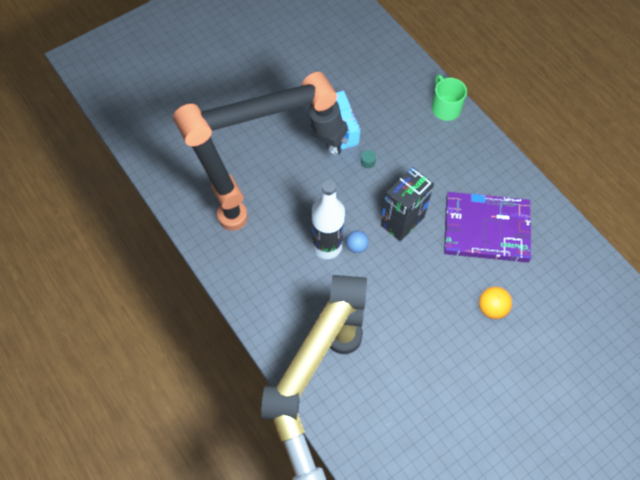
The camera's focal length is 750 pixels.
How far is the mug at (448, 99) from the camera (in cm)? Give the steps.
Physical size ≈ 11.2 cm
Edge pixels: (446, 119), (451, 78)
Size in pixels = sqrt((451 - 446)^2 + (119 - 78)^2) = 41 px
Depth = focal length * physical size / size in pixels = 750 * 11.2 / 41 = 204.9 cm
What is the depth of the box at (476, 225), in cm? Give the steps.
Physical size ≈ 21.4 cm
Edge pixels: (445, 223), (530, 231)
Size in pixels = sqrt((530 - 445)^2 + (231 - 223)^2) = 85 px
Depth = focal length * physical size / size in pixels = 750 * 21.4 / 85 = 188.8 cm
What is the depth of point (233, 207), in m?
1.81
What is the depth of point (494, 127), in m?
2.05
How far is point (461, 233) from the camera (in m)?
1.88
